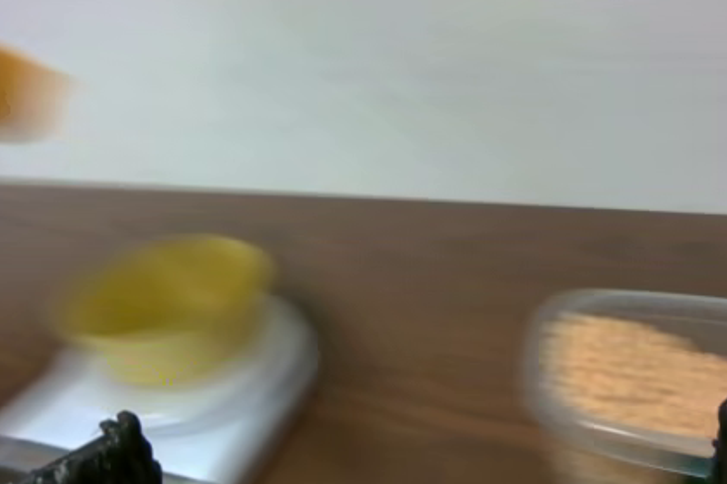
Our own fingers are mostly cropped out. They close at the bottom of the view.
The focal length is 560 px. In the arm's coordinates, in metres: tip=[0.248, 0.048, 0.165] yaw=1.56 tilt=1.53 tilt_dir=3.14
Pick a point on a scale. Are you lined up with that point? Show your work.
Scale: pixel (214, 422)
Spot straight below the gripper: below the picture
Error right in the picture ≈ -0.129 m
Error up in the picture ≈ 0.175 m
Picture right, in the arm's axes = (cos(yaw), sin(yaw)) = (cos(1.56), sin(1.56)) = (0.011, 1.000)
Picture up, in the arm's axes = (-sin(yaw), cos(yaw)) = (-1.000, 0.011)
Move = error right · picture right + error up · picture up = -0.129 · (0.011, 1.000) + 0.175 · (-1.000, 0.011) = (-0.176, -0.127) m
New position = tip + move = (0.248, 0.048) + (-0.176, -0.127) = (0.072, -0.079) m
Distance to move = √((-0.176)² + (-0.127)²) = 0.217 m
Lined up (within 0.02 m)? 0.217 ≥ 0.02, so no
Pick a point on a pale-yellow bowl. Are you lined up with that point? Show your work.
Pale-yellow bowl: pixel (164, 312)
Spot straight below the gripper: below the picture
Error right in the picture ≈ -0.188 m
Error up in the picture ≈ 0.260 m
Picture right, in the arm's axes = (cos(yaw), sin(yaw)) = (cos(1.56), sin(1.56)) = (0.011, 1.000)
Picture up, in the arm's axes = (-sin(yaw), cos(yaw)) = (-1.000, 0.011)
Move = error right · picture right + error up · picture up = -0.188 · (0.011, 1.000) + 0.260 · (-1.000, 0.011) = (-0.262, -0.185) m
New position = tip + move = (0.248, 0.048) + (-0.262, -0.185) = (-0.014, -0.137) m
Distance to move = √((-0.262)² + (-0.185)²) = 0.321 m
Lined up (within 0.02 m)? 0.321 ≥ 0.02, so no
